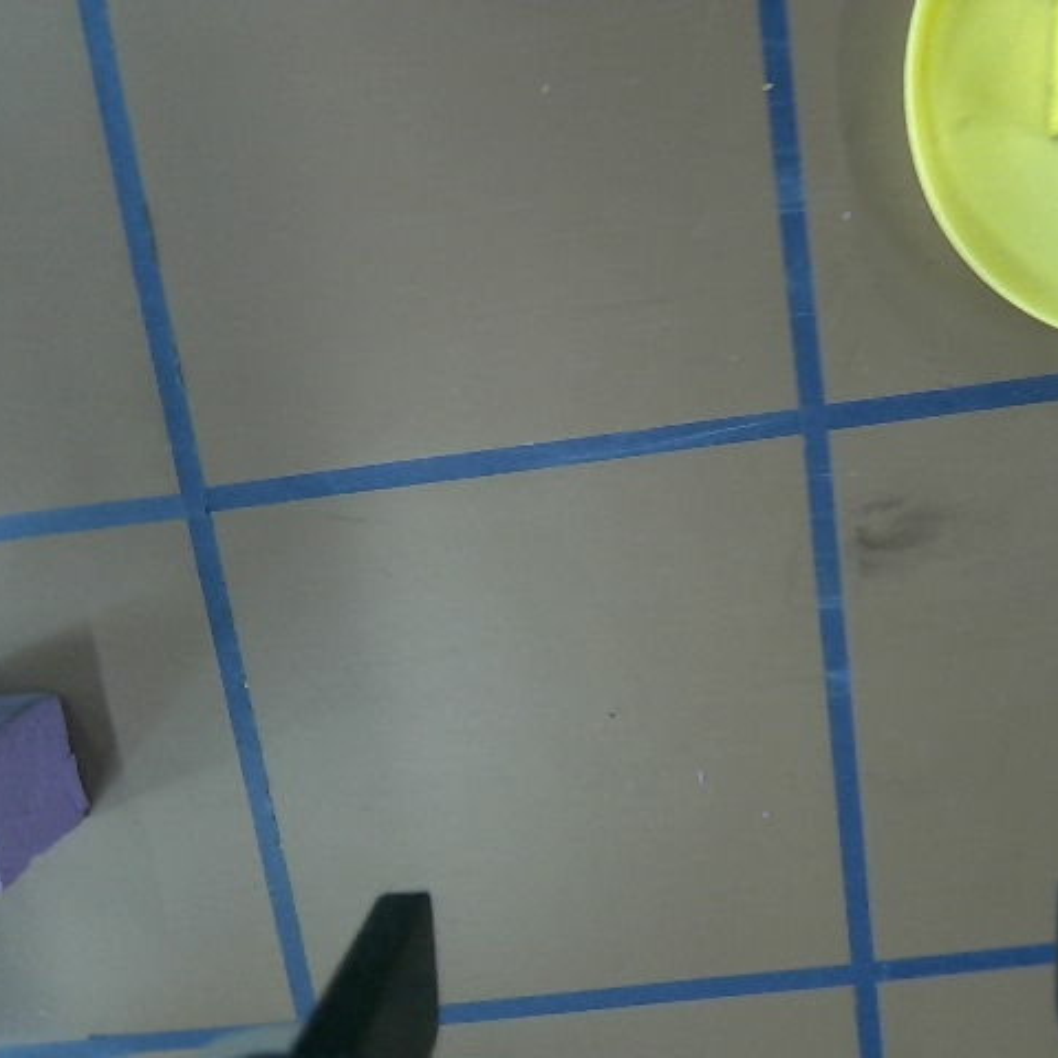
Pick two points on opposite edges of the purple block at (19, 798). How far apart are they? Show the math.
Physical span ~ 6.8 cm
Edge pixels: (19, 697), (19, 873)
Span in the image = 873 - 697 = 176 px
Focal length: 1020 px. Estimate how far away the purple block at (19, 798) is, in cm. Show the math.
Depth = focal length * physical span / span in the image = 1020 * 6.8 / 176 = 39.4 cm
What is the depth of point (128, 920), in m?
0.444
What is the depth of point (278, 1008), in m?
0.452
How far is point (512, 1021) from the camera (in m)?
0.450
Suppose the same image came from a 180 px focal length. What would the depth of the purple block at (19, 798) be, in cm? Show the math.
Depth = focal length * physical span / span in the image = 180 * 6.8 / 176 = 7.0 cm
